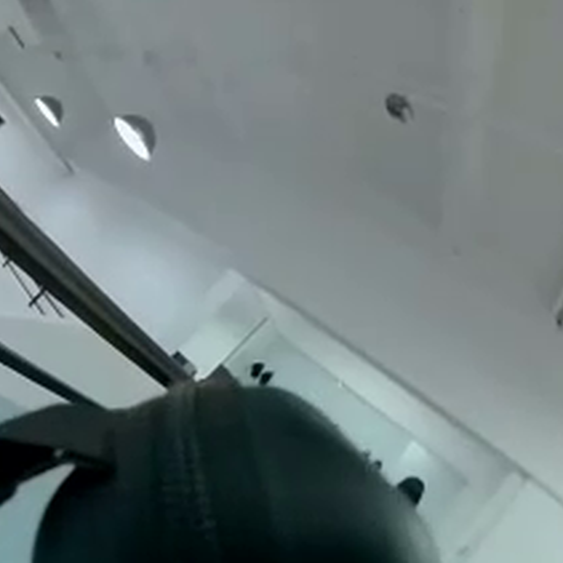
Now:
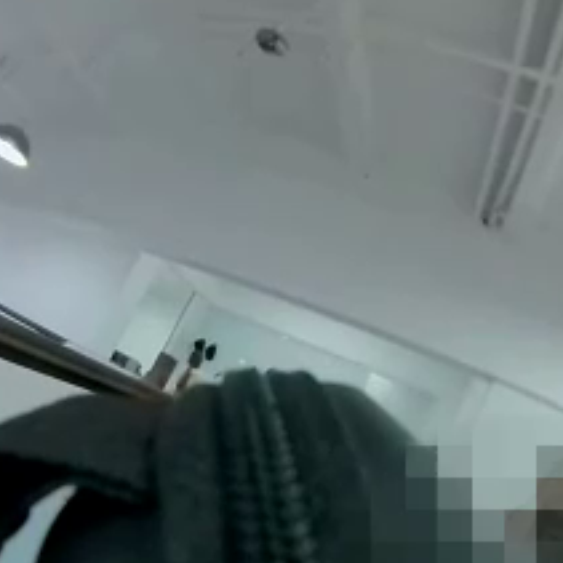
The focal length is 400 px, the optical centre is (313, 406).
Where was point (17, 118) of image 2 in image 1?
[150, 113]
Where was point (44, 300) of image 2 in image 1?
[127, 284]
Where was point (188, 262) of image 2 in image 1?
[269, 289]
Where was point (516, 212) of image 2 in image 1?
out of view
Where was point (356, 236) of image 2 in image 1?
[432, 306]
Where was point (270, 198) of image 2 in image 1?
[361, 251]
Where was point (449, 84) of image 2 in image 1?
[555, 184]
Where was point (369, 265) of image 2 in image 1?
[438, 337]
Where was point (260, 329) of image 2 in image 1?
[318, 370]
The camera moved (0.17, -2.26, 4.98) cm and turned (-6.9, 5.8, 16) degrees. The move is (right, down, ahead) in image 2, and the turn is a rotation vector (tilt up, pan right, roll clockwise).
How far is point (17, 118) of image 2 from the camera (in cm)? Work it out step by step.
In image 1: (150, 113)
Lens distortion: too large to triangulate
Estimated depth ≈ 381.1 cm
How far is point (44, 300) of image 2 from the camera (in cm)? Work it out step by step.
In image 1: (127, 284)
Lens distortion: too large to triangulate
Estimated depth ≈ 420.8 cm
